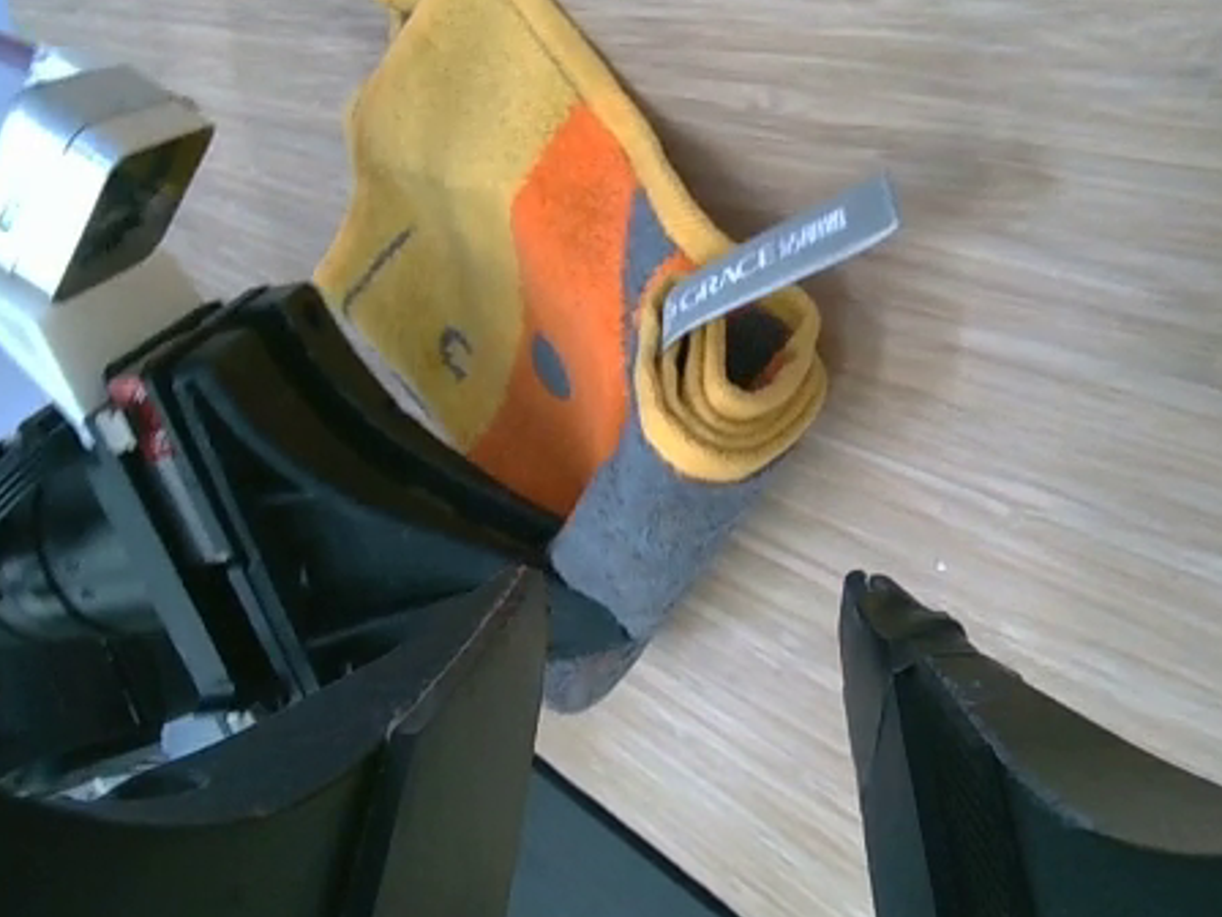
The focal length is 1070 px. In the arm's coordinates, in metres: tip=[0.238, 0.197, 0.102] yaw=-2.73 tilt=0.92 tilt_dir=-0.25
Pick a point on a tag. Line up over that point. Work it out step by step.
Tag: pixel (860, 216)
Going straight down, the gripper lands at: (1027, 439)
Error right in the picture ≈ -0.019 m
Error up in the picture ≈ 0.043 m
Picture right, in the arm's axes = (cos(yaw), sin(yaw)) = (cos(-2.73), sin(-2.73)) = (-0.916, -0.400)
Picture up, in the arm's axes = (-sin(yaw), cos(yaw)) = (0.400, -0.916)
Move = error right * picture right + error up * picture up = -0.019 * (-0.916, -0.400) + 0.043 * (0.400, -0.916) = (0.035, -0.032) m
New position = tip + move = (0.238, 0.197) + (0.035, -0.032) = (0.273, 0.165) m
Distance to move = sqrt(0.035^2 + (-0.032)^2) = 0.047 m
Lined up before the move (within 0.02 m)? 0.047 >= 0.02, so no
